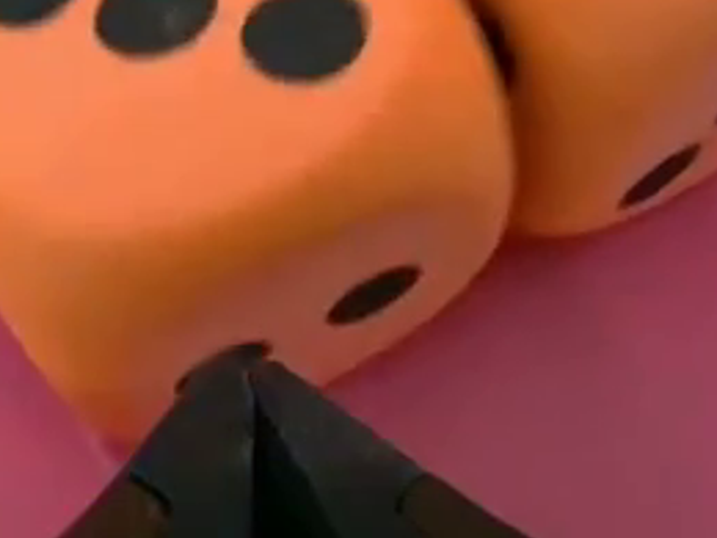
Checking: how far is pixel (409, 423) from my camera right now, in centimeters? about 17.8 cm
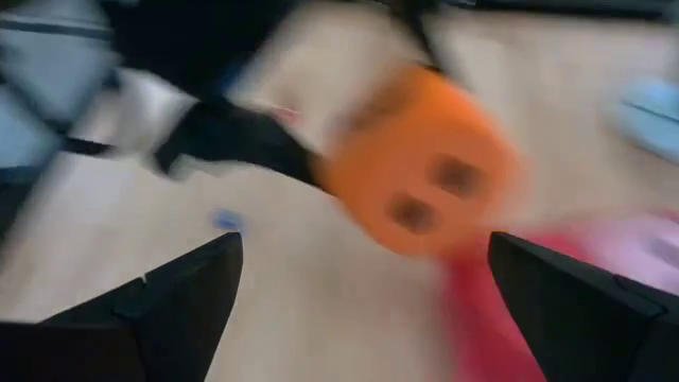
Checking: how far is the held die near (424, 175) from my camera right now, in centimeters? about 16.7 cm
